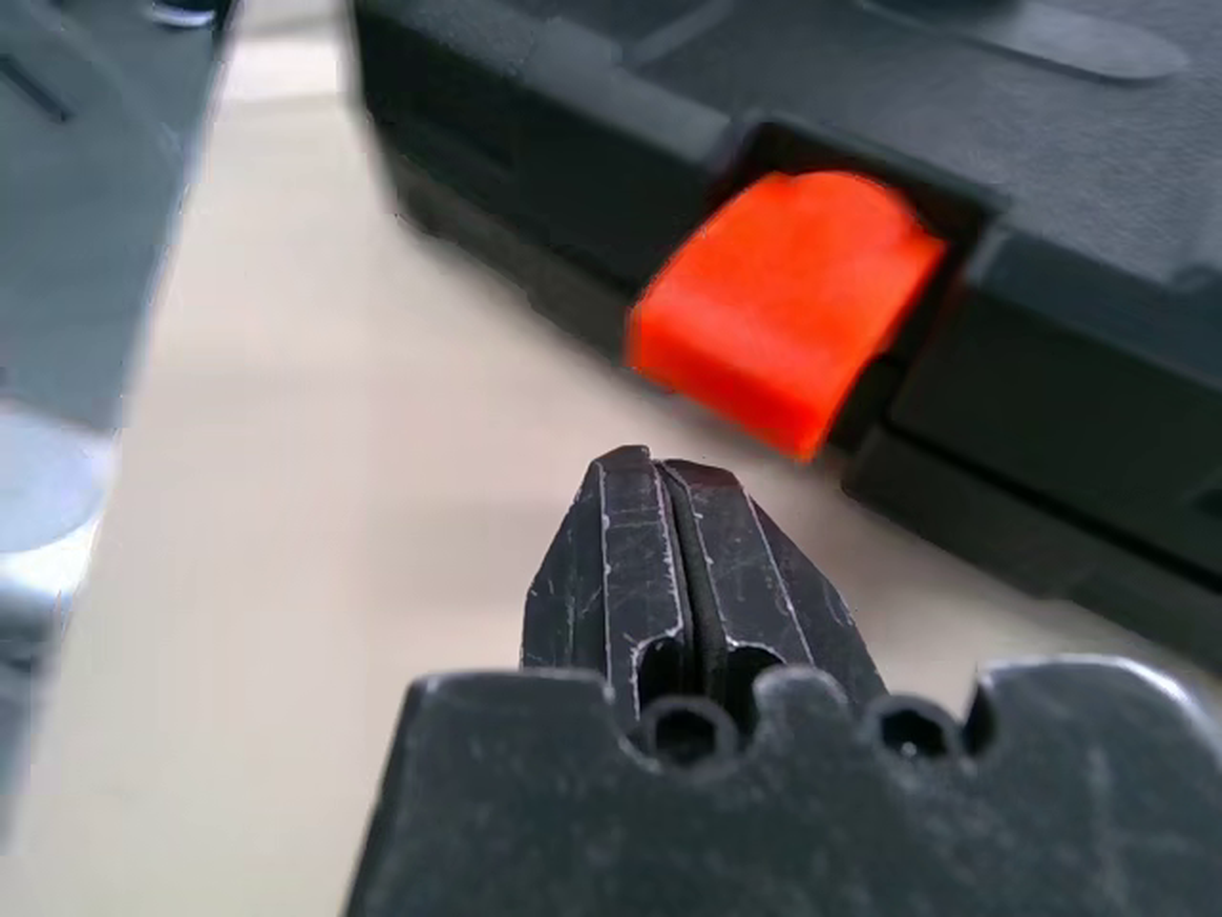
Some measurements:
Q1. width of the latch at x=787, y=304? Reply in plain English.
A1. Roughly 29 mm.

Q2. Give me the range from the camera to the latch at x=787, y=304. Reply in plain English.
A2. The depth is 90 mm.

